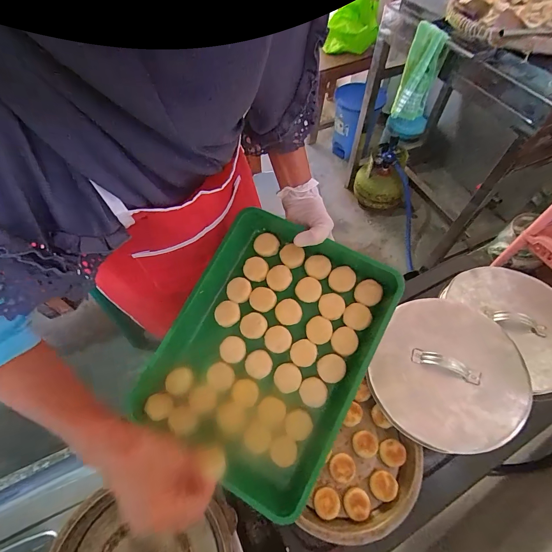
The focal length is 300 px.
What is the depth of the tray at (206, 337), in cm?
43.9
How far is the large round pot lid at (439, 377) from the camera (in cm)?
52.0
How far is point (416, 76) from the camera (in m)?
0.93
